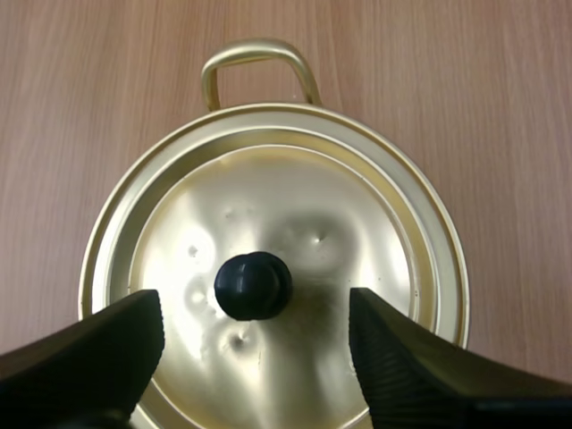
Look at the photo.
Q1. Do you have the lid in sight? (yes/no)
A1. Yes.

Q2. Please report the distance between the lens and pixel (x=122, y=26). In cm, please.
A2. 26.9 centimetres.

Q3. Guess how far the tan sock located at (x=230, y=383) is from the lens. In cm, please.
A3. I don't see any tan sock in this image.

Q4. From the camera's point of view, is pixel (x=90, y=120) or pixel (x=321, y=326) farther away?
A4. Pixel (x=90, y=120).

